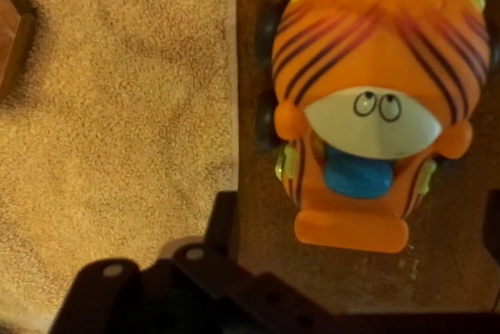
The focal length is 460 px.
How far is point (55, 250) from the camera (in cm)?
31.2
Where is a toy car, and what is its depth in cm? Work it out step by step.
Position in the image: (381, 48)
Opposite edges: (272, 81), (477, 103)
Size in the image = √((477 - 272)² + (103 - 81)²) = 206 px
Real size ≈ 7.1 cm
Distance from the camera = focal length × real size / size in the image = 460 × 7.1 / 206 = 15.9 cm
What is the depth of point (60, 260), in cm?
31.8
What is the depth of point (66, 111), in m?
0.243
